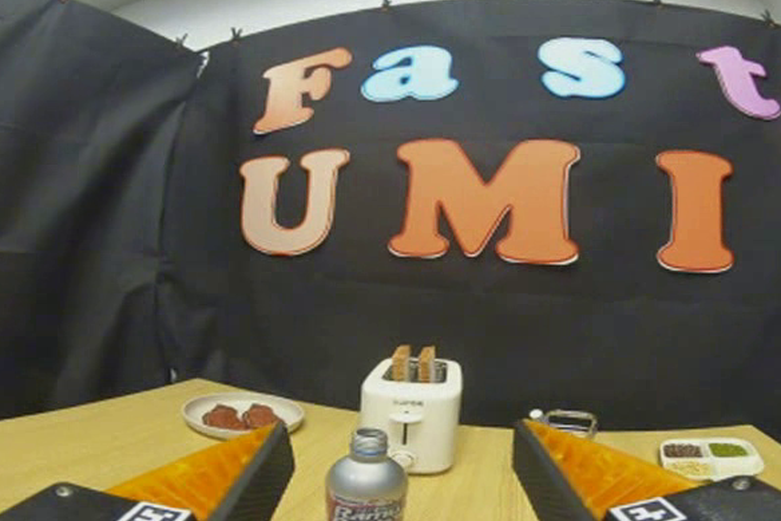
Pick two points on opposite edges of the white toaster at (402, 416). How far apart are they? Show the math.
Real span ~ 12.4 cm
Edges: (360, 416), (458, 416)
Apparent span = 458 - 360 = 98 px
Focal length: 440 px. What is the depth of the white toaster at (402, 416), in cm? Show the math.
Distance = focal length * real span / apparent span = 440 * 12.4 / 98 = 55.7 cm
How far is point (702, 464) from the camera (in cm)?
49.0
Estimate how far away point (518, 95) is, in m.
0.747
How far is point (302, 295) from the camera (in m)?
0.909
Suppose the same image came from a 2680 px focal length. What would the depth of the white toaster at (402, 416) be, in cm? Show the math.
Distance = focal length * real span / apparent span = 2680 * 12.4 / 98 = 339.1 cm
